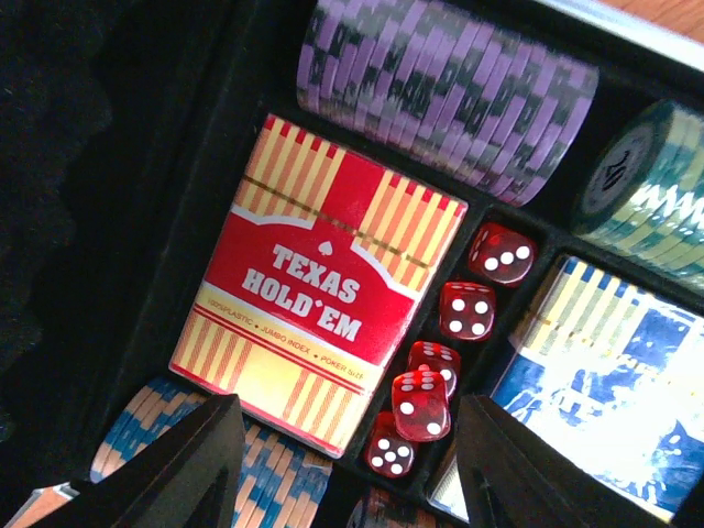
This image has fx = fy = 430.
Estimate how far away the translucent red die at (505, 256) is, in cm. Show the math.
Real span ≈ 1.9 cm
Edges: (473, 242), (530, 267)
Apparent span = sqrt((530 - 473)^2 + (267 - 242)^2) = 62 px
Distance = focal length * real span / apparent span = 430 * 1.9 / 62 = 13.2 cm
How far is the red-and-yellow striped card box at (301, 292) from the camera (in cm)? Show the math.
Real span ≈ 9.0 cm
Edges: (244, 408), (368, 160)
Apparent span = sqrt((368 - 244)^2 + (408 - 160)^2) = 277 px
Distance = focal length * real span / apparent span = 430 * 9.0 / 277 = 14.0 cm
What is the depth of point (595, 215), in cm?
11.5
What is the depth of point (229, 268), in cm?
13.6
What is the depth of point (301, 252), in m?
0.132
